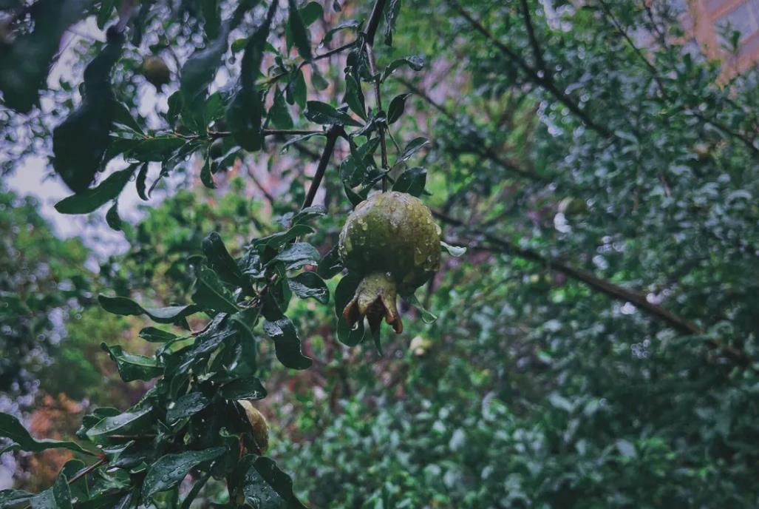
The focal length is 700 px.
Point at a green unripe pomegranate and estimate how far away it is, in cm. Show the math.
Position in the image: (388, 254)
Edges: (369, 326), (403, 194)
Span in pixels = √((403 − 369)² + (326 − 194)²) = 136 px
True span ≈ 9.2 cm
Depth = focal length × true span ÷ span in pixels = 700 × 9.2 ÷ 136 = 47.4 cm
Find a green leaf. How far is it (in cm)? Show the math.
Position in the image: (151, 312)
Edges: (97, 301), (198, 311)
Span in pixels = √((198 − 97)² + (311 − 301)²) = 101 px
True span ≈ 6.7 cm
Depth = focal length × true span ÷ span in pixels = 700 × 6.7 ÷ 101 = 46.4 cm
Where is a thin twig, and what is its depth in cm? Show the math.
Position in the image: (380, 109)
Edges: (370, 44), (386, 190)
Span in pixels = √((386 − 370)² + (190 − 44)²) = 147 px
True span ≈ 10.8 cm
Depth = focal length × true span ÷ span in pixels = 700 × 10.8 ÷ 147 = 51.4 cm
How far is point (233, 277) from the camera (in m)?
0.452
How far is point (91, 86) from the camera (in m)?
0.320
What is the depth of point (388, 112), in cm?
52.5
